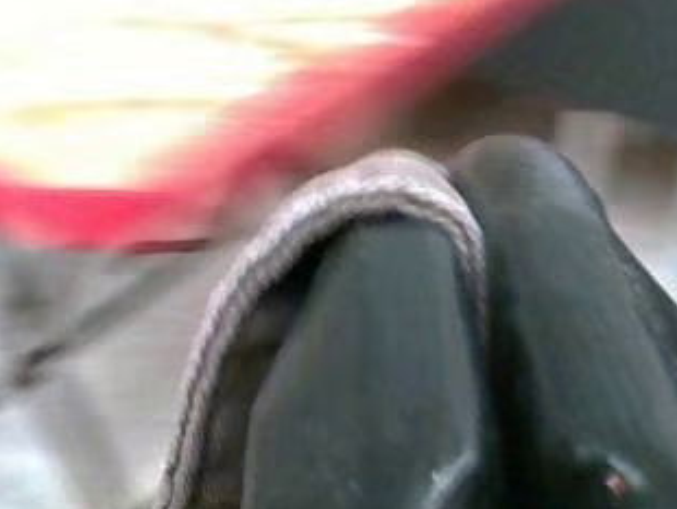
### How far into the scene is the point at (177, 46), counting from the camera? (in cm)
32.4

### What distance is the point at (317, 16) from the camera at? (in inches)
14.1

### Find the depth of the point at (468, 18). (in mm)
400

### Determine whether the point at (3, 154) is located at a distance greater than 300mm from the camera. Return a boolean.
false

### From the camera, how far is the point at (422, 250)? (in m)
0.067

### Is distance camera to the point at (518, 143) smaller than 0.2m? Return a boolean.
true

